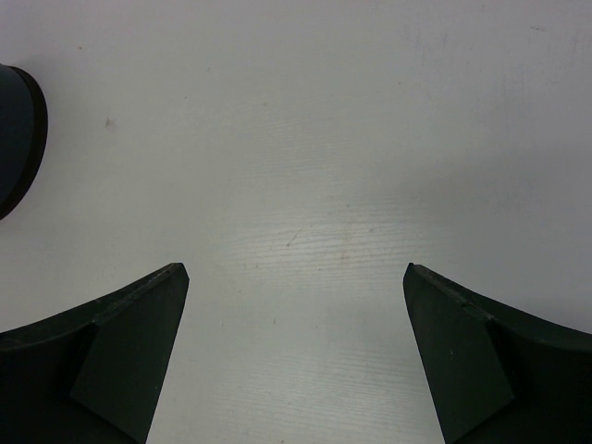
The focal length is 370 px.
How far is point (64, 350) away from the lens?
0.074m

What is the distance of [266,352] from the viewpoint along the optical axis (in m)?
0.319

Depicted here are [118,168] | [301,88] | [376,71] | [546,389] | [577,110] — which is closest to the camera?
[546,389]

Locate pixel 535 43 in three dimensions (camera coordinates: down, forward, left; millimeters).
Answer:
(-139, 283, -190)

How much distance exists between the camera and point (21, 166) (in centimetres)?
44.7

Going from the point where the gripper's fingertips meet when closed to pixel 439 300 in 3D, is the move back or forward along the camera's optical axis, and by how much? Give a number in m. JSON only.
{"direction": "back", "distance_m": 0.038}

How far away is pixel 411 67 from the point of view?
0.314 meters

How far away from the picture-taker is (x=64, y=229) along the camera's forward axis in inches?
16.80

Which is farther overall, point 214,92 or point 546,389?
point 214,92

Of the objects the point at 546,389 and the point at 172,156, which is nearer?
the point at 546,389

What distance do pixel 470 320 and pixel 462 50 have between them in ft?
0.937

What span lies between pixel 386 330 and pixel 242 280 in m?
0.134

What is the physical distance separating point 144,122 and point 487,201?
14.01 inches

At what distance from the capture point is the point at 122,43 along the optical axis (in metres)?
0.442

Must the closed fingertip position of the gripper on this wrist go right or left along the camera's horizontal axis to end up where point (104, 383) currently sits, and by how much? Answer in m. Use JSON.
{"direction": "left", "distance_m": 0.046}

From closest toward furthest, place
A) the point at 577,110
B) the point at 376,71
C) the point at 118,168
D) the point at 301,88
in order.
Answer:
the point at 577,110 < the point at 376,71 < the point at 301,88 < the point at 118,168

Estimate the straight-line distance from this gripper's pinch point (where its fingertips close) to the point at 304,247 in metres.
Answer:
0.173

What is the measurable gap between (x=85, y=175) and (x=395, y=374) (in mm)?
397

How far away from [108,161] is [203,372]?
0.260 metres

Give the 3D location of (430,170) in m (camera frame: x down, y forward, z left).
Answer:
(-0.041, 0.295, -0.112)

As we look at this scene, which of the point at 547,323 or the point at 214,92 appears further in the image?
the point at 214,92

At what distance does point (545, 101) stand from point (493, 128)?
0.132 feet

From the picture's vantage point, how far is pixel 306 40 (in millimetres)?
354

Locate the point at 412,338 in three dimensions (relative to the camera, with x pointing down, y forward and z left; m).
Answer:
(0.091, 0.281, -0.092)

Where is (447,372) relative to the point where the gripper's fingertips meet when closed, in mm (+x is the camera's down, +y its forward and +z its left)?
(24, -43, -45)

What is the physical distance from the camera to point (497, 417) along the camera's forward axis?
0.079 meters

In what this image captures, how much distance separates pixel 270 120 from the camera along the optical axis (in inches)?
13.92
